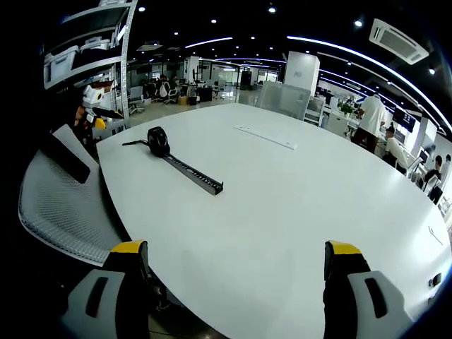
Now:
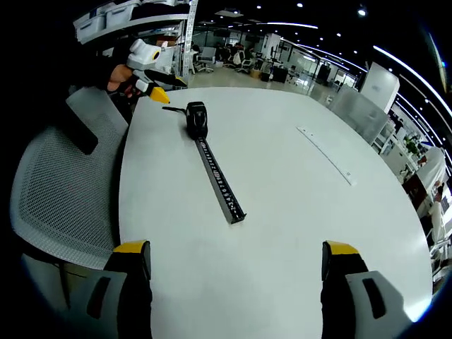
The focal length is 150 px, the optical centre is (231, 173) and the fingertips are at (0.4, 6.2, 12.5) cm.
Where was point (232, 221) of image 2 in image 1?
[216, 192]
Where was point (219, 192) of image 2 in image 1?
[197, 179]
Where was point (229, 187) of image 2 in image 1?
[203, 174]
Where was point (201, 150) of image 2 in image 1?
[170, 161]
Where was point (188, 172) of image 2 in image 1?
[168, 177]
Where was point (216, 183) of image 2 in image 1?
[192, 175]
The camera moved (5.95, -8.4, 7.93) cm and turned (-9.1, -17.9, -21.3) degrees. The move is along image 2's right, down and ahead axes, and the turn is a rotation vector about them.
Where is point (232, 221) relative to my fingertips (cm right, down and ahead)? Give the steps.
Match in image 1: (216, 192)
Lens distortion: small
Without the rotation = (216, 192) rotated by (9.1, 17.9, 21.3) degrees = (261, 170)
Parallax in y = 170 - 221 = -51 px
Pixels from centre = 170 - 173 = -3 px
Depth = (focal length · move down - pixels from centre · move ahead) / parallax = (150 · (-8.4) - (-3) · 7.93) / (-51) = (-1260 - (-23.79)) / (-51) = -1236.21 / (-51) = 24.2 cm
Right of the camera ≈ 0.2 cm
Down from the camera ≈ 8.1 cm
Offset = (right, down, depth) - fingertips = (0.2, 8.1, 24.2) - (0.4, 6.2, 12.5) = (-0.2, 1.9, 11.7) cm
If I closed now, would that point be between the fingertips? no
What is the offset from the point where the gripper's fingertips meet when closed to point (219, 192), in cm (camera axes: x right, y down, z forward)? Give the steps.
Match in image 1: (197, 179)
Lens distortion: small
Without the rotation = (197, 179) rotated by (9.1, 17.9, 21.3) degrees = (248, 152)
Parallax in y = 152 - 192 = -40 px
Pixels from centre = 152 - 173 = -21 px
Depth = (focal length · move down - pixels from centre · move ahead) / parallax = (150 · (-8.4) - (-21) · 7.93) / (-40) = (-1260 - (-166.53)) / (-40) = -1093.47 / (-40) = 27.3 cm
Right of the camera = (x - centre x) · depth / focal length = (219 - 231) · 27.3 / 150 = -2.2 cm
Down from the camera = (y - centre y) · depth / focal length = (192 - 173) · 27.3 / 150 = 3.5 cm
Offset = (right, down, depth) - fingertips = (-2.2, 3.5, 27.3) - (0.4, 6.2, 12.5) = (-2.6, -2.7, 14.8) cm
If I closed now, would that point be between the fingertips? no
